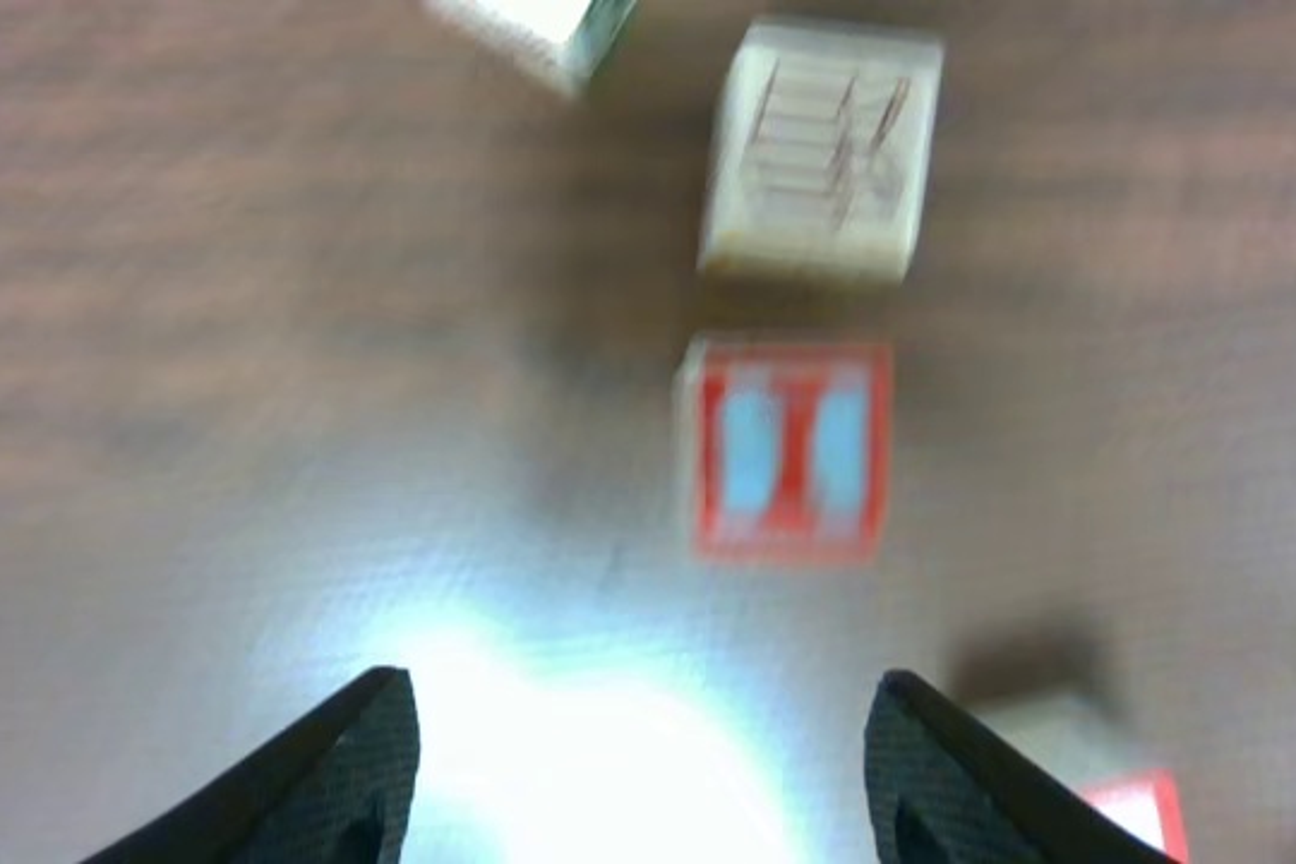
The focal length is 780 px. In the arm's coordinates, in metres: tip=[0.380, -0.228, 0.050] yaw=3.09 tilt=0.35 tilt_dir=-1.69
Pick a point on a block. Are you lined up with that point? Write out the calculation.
Block: at (829, 104)
Where the gripper would land: (622, 573)
Offset right in the picture: about 0.028 m
Offset up in the picture: about 0.080 m
Picture right, in the arm's axes = (cos(yaw), sin(yaw)) = (cos(3.09), sin(3.09)) = (-0.999, 0.052)
Picture up, in the arm's axes = (-sin(yaw), cos(yaw)) = (-0.052, -0.999)
Move = offset right * picture right + offset up * picture up = 0.028 * (-0.999, 0.052) + 0.080 * (-0.052, -0.999) = (-0.032, -0.078) m
New position = tip + move = (0.380, -0.228) + (-0.032, -0.078) = (0.348, -0.306) m
Length of the move = sqrt((-0.032)^2 + (-0.078)^2) = 0.084 m
Lined up (within 0.02 m)? 0.084 >= 0.02, so no
